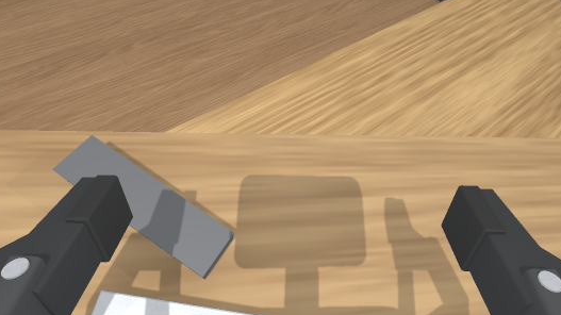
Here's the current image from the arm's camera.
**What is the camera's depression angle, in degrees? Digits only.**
65

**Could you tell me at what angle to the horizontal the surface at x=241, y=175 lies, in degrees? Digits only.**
0

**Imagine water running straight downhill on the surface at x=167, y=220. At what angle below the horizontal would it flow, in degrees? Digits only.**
0

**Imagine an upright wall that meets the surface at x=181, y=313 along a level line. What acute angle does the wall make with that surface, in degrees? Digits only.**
90

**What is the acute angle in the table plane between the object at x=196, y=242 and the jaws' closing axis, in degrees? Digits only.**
30

